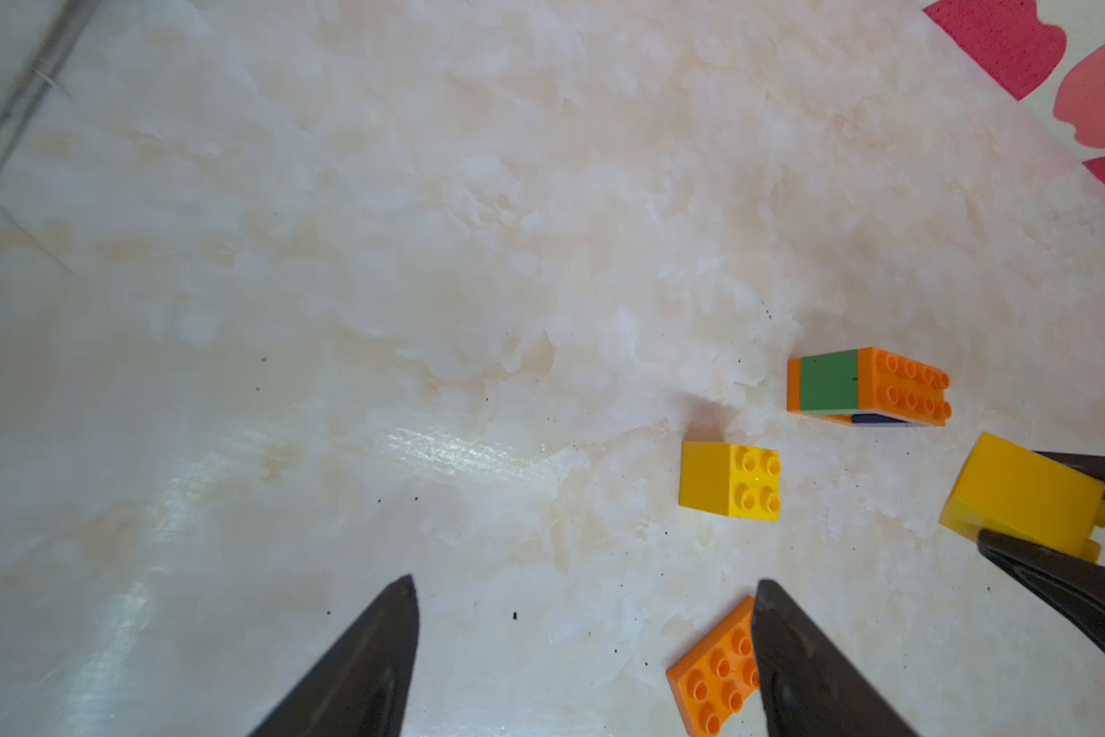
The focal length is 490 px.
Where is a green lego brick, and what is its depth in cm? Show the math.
Pixel: (829, 395)
Opposite edges: (800, 381), (858, 381)
Apparent size = 858 - 800 = 58 px
Real size ≈ 3.2 cm
Distance = focal length · real size / apparent size = 490 · 3.2 / 58 = 27.0 cm
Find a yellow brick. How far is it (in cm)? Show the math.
Pixel: (727, 473)
Opposite edges: (681, 476), (779, 484)
Apparent size = √((779 - 681)² + (484 - 476)²) = 98 px
Real size ≈ 4.8 cm
Distance = focal length · real size / apparent size = 490 · 4.8 / 98 = 24.0 cm
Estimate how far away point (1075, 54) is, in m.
0.528
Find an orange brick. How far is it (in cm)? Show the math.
Pixel: (713, 680)
Opposite edges: (699, 642), (749, 696)
Apparent size = √((749 - 699)² + (696 - 642)²) = 74 px
Real size ≈ 3.4 cm
Distance = focal length · real size / apparent size = 490 · 3.4 / 74 = 22.5 cm
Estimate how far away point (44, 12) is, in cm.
16.6
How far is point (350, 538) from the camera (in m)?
0.191
